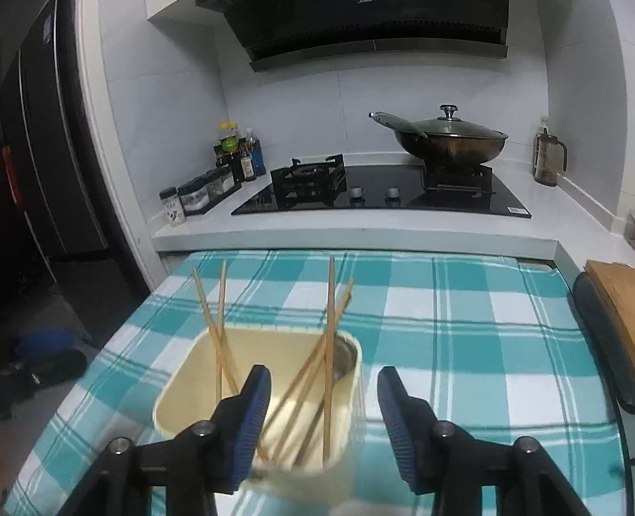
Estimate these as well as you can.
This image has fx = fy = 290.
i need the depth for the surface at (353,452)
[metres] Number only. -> 0.193
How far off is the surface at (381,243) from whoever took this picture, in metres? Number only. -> 0.578
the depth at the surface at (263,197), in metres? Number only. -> 0.840
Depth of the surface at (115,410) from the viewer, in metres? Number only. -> 0.326
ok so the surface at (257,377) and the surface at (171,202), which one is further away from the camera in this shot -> surface at (171,202)
